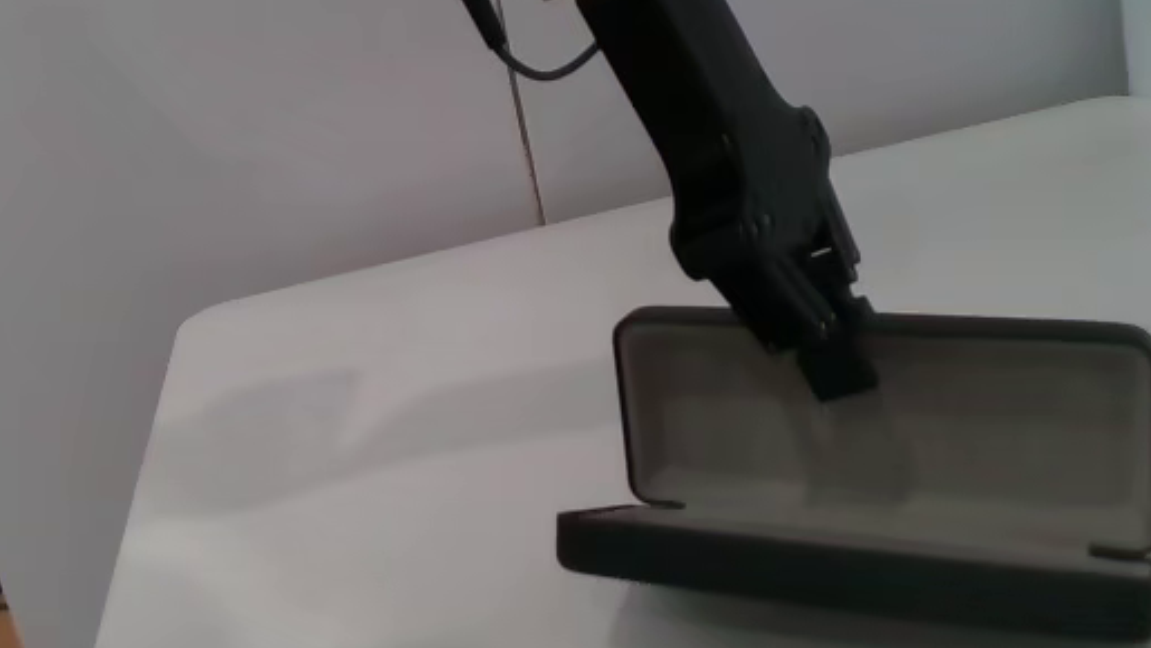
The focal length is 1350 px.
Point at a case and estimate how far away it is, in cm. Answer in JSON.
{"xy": [984, 490], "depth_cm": 41.9}
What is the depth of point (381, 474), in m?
0.551
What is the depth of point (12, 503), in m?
0.834
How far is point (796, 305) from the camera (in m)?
0.395
